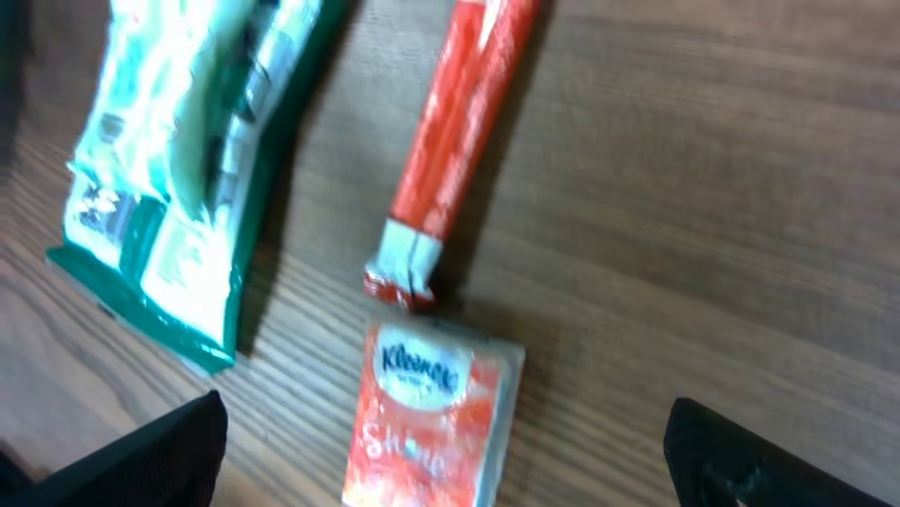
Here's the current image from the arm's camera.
As viewed from the wrist camera, by how much is the red packet @ [492, 23] above or below the gripper's line?
A) 3.1 inches down
B) 3.1 inches up
=> B) 3.1 inches up
Does the green packet @ [158, 262] lie closer than 11 inches to the tips of the claw?
A) Yes
B) No
=> A) Yes
Is the pointing axis of your fingers within 2 inches of the green glove pack @ [214, 62]?
A) No
B) Yes
=> A) No
